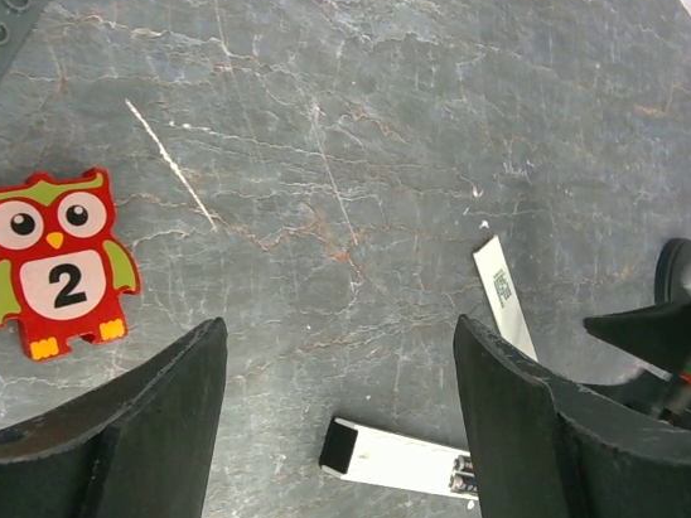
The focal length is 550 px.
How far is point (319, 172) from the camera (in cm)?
30.4
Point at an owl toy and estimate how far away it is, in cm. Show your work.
Pixel: (59, 272)
Edge pixels: (41, 173), (68, 338)
Span in pixels = sqrt((68 - 41)^2 + (338 - 173)^2) = 167 px
Real span ≈ 6.3 cm
Distance from the camera = focal length * real span / span in pixels = 550 * 6.3 / 167 = 20.7 cm
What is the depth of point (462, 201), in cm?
38.0
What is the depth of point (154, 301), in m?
0.247
